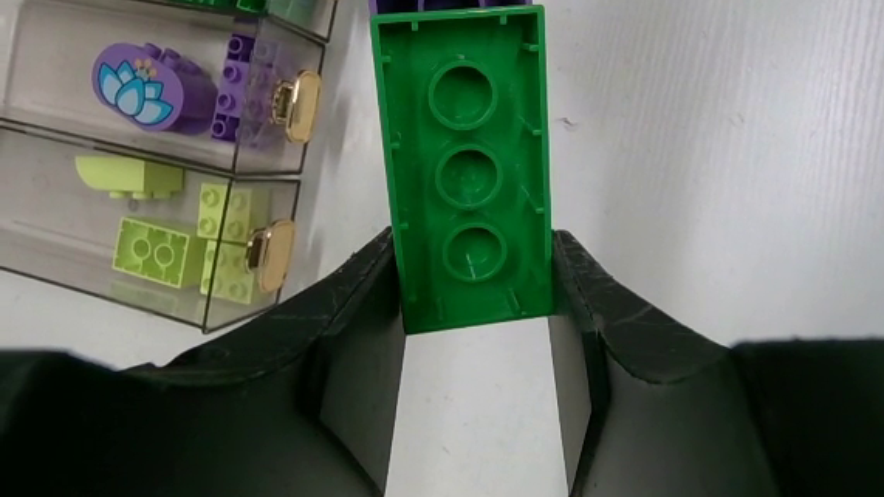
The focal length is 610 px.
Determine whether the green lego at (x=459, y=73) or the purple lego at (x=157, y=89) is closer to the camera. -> The green lego.
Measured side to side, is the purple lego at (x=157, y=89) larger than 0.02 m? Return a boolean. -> True
